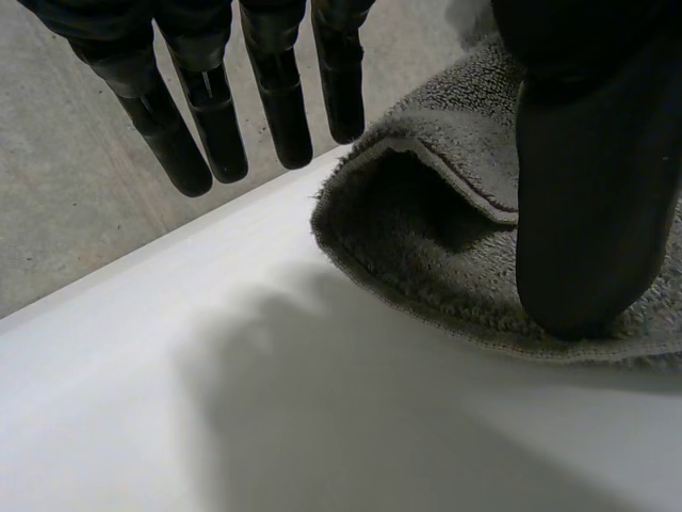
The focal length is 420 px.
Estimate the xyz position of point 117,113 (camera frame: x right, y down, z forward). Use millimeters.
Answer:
(-301, -196, 556)

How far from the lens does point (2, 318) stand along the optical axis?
0.510 meters

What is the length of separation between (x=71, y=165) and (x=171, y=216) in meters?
0.135

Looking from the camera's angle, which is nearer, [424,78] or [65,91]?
[65,91]

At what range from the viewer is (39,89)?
510 millimetres

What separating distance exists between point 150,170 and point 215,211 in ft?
0.345

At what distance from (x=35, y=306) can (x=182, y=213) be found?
21.6cm

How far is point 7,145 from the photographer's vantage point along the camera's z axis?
499mm

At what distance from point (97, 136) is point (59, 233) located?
0.446 ft

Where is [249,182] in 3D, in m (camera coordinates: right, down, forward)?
(-0.146, -0.121, 0.663)

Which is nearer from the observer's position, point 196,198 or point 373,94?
point 196,198

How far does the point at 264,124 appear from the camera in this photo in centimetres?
66.8

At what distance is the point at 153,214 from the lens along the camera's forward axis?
593 millimetres

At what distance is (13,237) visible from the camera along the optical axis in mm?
510

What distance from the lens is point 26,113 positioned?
0.504 meters

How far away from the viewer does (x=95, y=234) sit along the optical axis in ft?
1.826

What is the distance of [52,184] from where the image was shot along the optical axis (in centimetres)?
52.6

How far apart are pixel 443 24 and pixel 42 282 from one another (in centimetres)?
84.3

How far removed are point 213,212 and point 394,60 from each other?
1.519 feet

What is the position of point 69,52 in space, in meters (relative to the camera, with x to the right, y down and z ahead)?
(-0.343, -0.260, 0.522)
